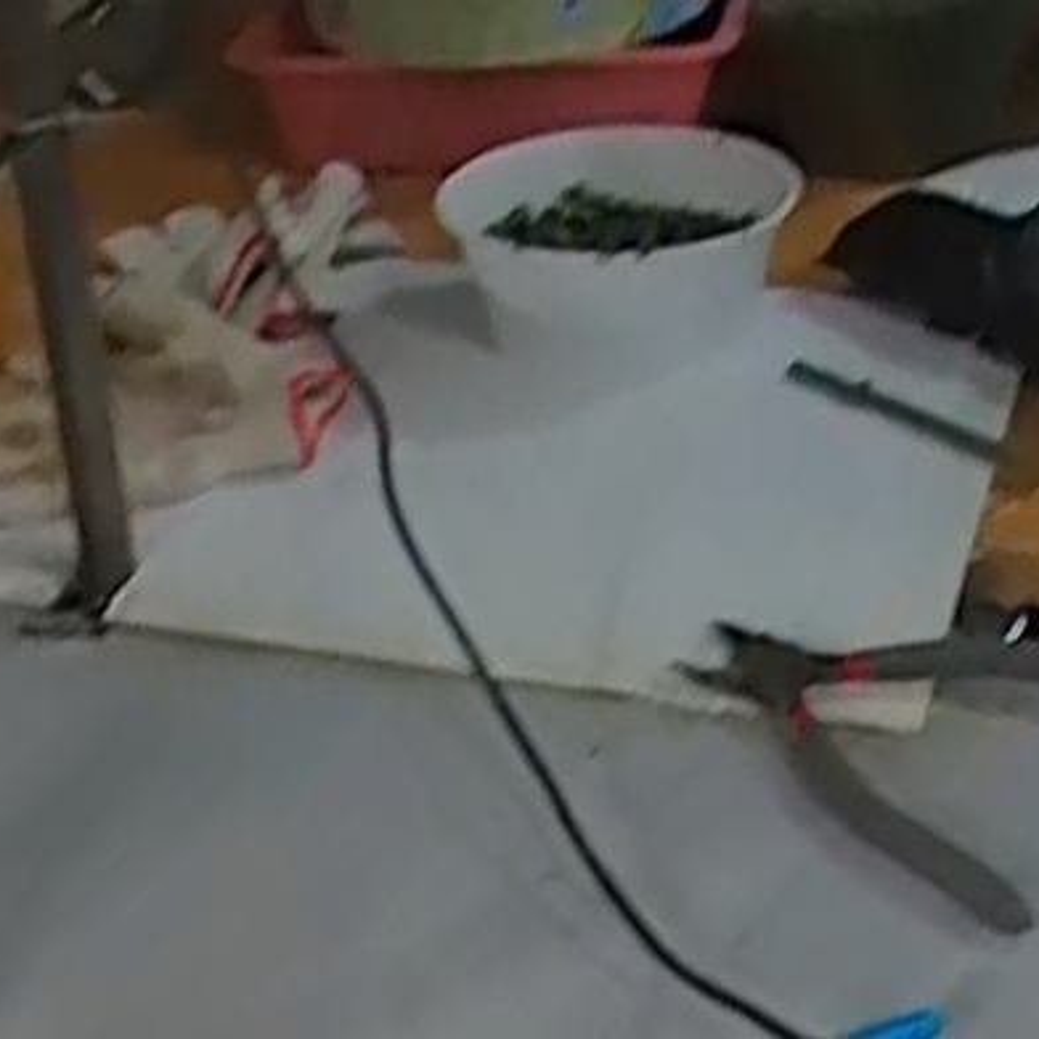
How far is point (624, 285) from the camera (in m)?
0.909
